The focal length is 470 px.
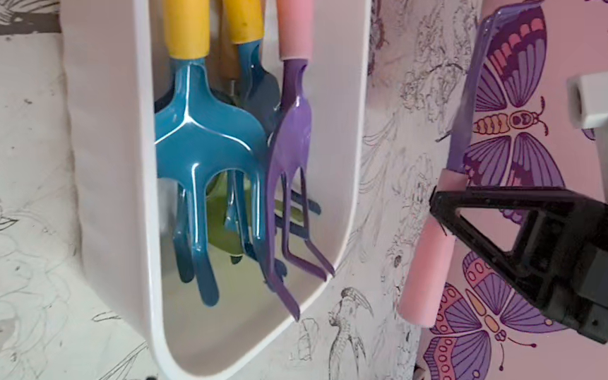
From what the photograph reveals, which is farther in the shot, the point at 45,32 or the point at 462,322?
the point at 462,322

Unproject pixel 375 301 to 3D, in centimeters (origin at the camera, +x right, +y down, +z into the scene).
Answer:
(7.5, 11.4, 55.9)

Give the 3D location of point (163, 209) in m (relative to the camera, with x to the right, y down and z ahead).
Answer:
(-0.074, 0.009, 0.241)

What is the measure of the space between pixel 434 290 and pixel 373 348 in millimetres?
276

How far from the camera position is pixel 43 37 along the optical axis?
0.17 m

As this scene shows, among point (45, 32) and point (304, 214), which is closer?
point (45, 32)

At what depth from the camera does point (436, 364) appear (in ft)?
2.65

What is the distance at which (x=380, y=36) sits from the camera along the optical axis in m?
0.43

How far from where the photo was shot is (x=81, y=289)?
0.707ft

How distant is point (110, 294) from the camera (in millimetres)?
191

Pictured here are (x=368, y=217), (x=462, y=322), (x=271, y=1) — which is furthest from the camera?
(x=462, y=322)

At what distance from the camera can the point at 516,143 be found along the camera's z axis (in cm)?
73.1

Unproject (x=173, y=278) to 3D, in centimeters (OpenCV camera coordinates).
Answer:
(-6.8, 4.1, 23.9)

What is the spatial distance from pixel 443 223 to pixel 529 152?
47.1cm

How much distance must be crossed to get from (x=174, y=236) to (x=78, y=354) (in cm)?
6.8

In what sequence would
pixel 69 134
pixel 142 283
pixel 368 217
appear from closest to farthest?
pixel 142 283
pixel 69 134
pixel 368 217

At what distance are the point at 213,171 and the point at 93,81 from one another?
72mm

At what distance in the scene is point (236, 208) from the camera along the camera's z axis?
239 millimetres

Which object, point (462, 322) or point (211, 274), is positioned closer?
point (211, 274)

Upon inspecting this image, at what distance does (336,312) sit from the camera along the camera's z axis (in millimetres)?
474

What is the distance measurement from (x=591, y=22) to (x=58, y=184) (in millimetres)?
714

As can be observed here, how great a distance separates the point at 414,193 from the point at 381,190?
0.11m

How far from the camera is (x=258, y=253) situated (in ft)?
0.79
